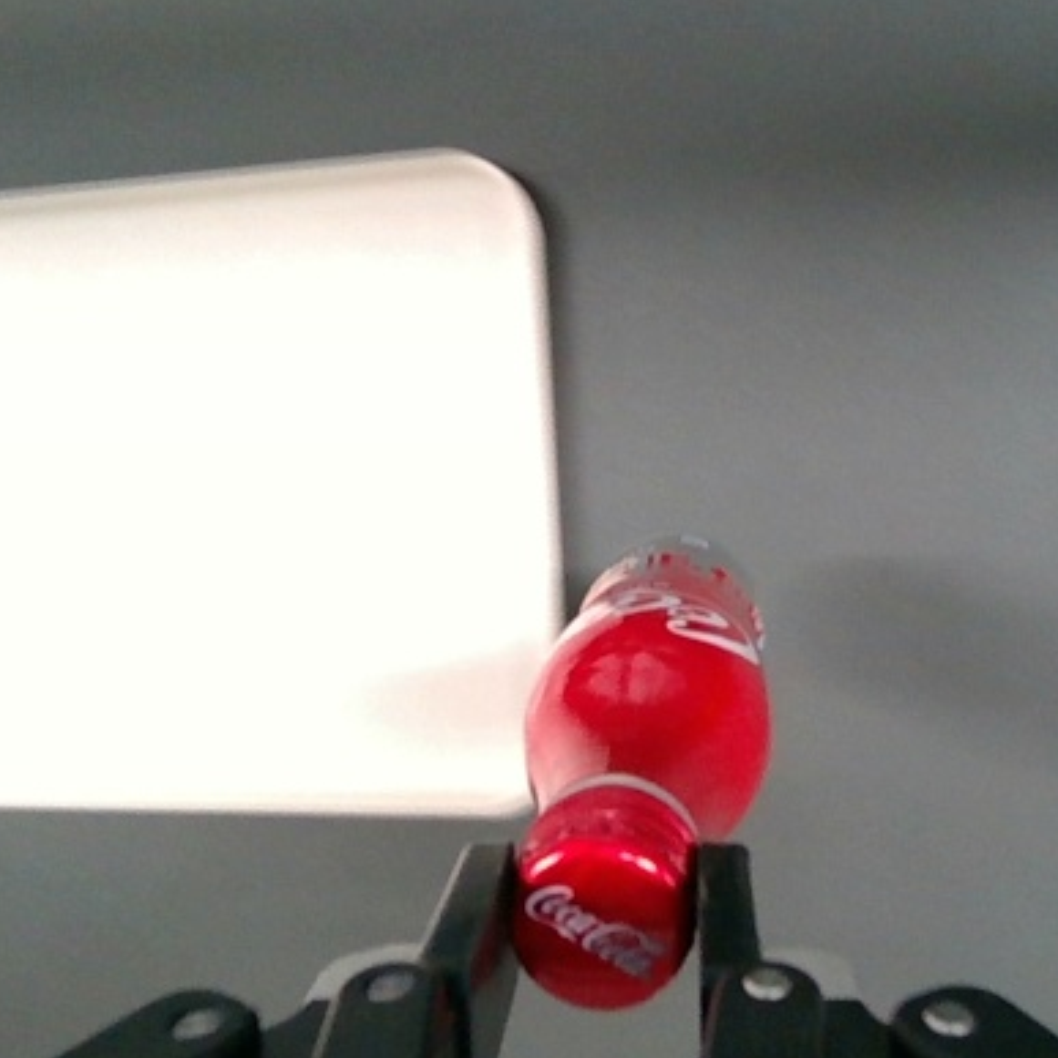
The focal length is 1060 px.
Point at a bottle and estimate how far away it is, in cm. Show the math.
Location: (649, 725)
Edges: (528, 765), (760, 779)
Size in pixels = sqrt((760 - 528)**2 + (779 - 765)**2) = 232 px
Physical size ~ 4.6 cm
Depth = focal length * physical size / size in pixels = 1060 * 4.6 / 232 = 21.0 cm
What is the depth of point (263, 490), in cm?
44.2
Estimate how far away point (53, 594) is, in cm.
46.2
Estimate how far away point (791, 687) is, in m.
0.42
